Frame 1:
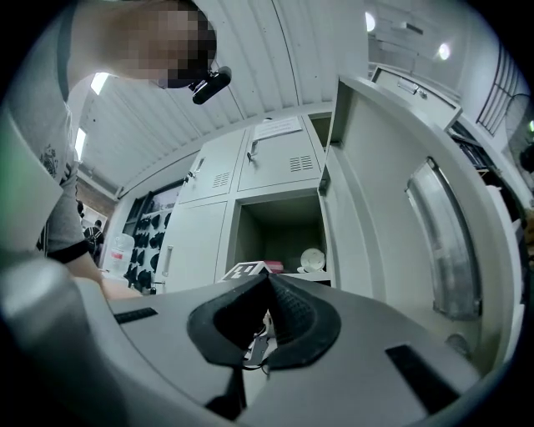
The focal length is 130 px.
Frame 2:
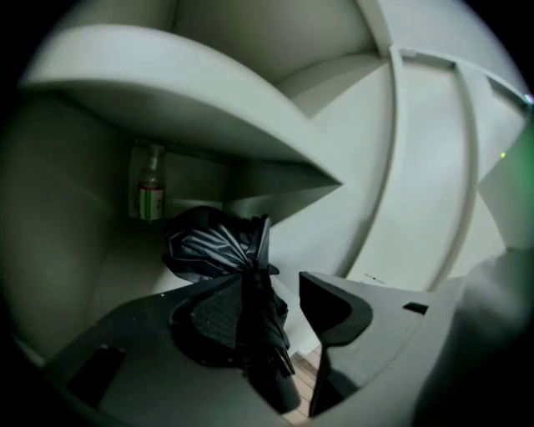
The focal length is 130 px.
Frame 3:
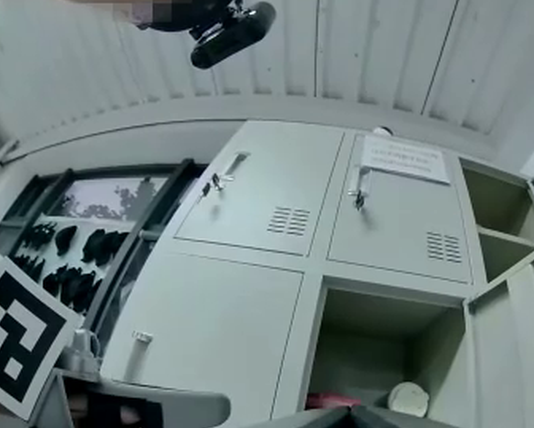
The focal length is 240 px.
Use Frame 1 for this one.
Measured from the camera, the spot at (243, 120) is 1466 mm away.
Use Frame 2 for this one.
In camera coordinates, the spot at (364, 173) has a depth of 126 mm.
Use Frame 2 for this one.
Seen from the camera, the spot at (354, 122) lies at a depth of 130 mm.
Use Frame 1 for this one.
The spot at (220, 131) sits 1528 mm from the camera.
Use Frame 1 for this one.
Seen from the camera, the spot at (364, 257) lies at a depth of 117 mm.
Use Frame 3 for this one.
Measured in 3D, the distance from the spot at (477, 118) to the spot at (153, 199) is 2266 mm.
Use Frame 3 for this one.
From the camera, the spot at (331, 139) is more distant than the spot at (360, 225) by 219 mm.
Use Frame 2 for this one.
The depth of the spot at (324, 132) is 165 mm.
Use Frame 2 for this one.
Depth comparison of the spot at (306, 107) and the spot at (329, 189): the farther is the spot at (306, 107).
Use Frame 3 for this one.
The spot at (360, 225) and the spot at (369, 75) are 1455 mm apart.
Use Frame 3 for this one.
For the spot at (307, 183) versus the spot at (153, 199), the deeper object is the spot at (153, 199).
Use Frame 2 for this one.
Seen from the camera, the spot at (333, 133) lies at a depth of 154 mm.
